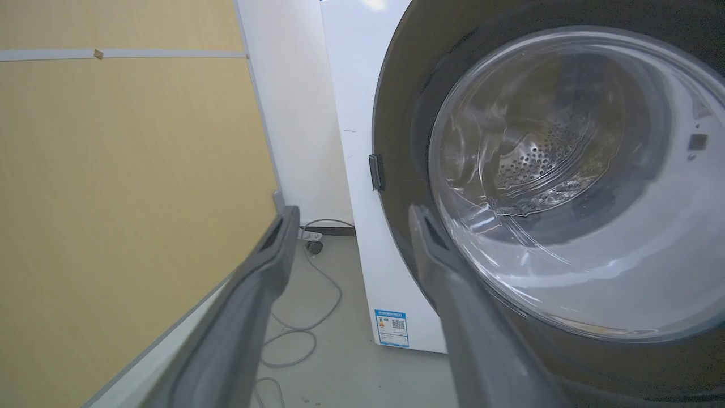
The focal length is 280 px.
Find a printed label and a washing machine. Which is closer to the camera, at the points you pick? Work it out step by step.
Printed label: at (391, 321), depth ~ 62.3 cm
Washing machine: at (532, 109), depth ~ 41.5 cm
Comparison: 41.5 < 62.3
Closer to the camera: washing machine
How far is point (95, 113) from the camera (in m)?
0.568
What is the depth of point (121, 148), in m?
0.624
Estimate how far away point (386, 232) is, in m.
0.527
